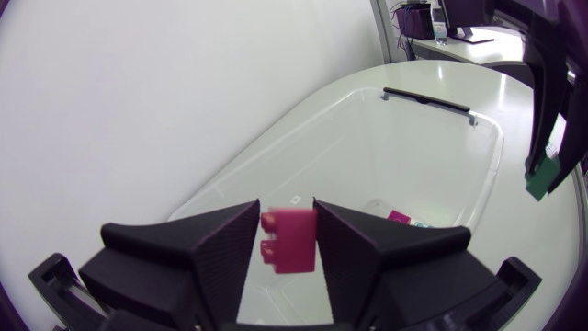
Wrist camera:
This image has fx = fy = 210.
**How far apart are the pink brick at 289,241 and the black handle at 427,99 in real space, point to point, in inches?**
My estimate is 7.4 in.

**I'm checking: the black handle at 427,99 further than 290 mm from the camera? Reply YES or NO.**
NO

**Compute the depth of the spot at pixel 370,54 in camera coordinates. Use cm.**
Looks like 110.3 cm.

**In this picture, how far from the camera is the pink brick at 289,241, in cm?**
8.9 cm or so.

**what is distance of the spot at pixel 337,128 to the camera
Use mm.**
It's 238 mm away.

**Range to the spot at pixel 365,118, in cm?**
About 25.0 cm.

